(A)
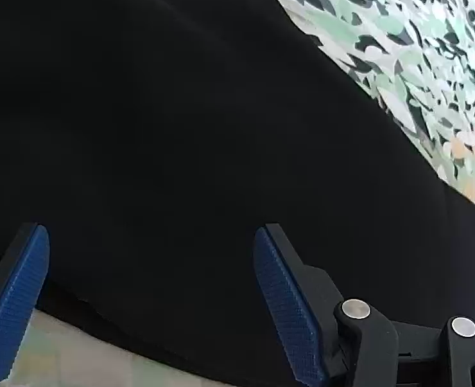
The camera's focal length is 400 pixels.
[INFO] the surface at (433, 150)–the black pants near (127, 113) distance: 289 mm.
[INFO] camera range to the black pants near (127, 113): 217 mm.
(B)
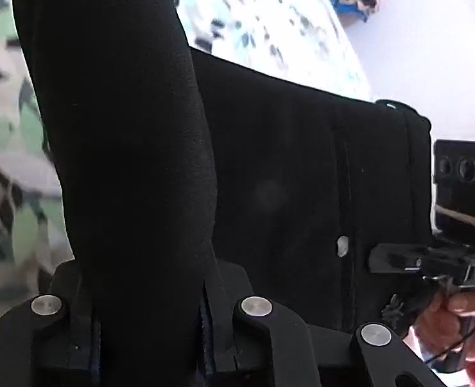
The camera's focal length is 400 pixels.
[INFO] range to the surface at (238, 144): 223 mm.
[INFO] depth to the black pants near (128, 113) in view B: 85 mm.
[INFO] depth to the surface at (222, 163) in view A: 236 mm.
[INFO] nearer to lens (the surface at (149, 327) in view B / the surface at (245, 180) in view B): The surface at (149, 327) in view B.
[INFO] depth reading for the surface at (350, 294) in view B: 250 mm.
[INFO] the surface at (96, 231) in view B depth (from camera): 87 mm.
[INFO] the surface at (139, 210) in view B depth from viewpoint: 86 mm.
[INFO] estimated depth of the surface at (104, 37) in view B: 83 mm.
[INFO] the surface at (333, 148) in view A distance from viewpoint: 270 mm.
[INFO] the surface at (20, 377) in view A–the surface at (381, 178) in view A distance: 264 mm.
